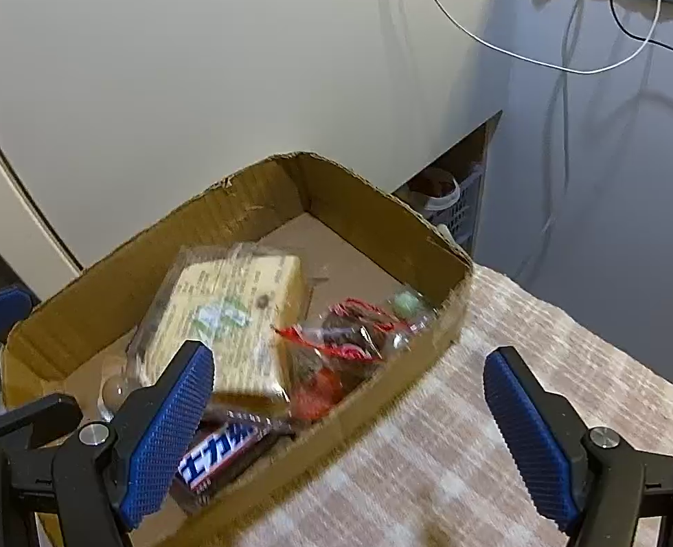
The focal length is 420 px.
1. I want to know how far the spot at pixel column 533, row 439 is from the spot at pixel column 386, row 92. Report lengths in cm. Digits only.
41.0
2. I'm trying to figure out how much farther back the spot at pixel column 610, row 282 is than the spot at pixel column 113, row 247. Any idea (cm)? Digits only.
34.7
3. Tell me how far it is between the spot at pixel column 660, row 95 and the spot at pixel column 122, row 429. Report lengths in cm. Digits only.
62.1
4. From the spot at pixel column 113, row 247, how far is the spot at pixel column 610, row 282 (cm)? Digits only.
75.5
5. How far back from the lens is the spot at pixel column 671, row 391 (cm)? Digits only.
19.7
6. How far away from the viewer does the spot at pixel column 660, row 95 sit (cm)? Digits only.
39.4
7. Say the depth of the spot at pixel column 533, row 439. Report lengths in cm. Digits only.
8.1
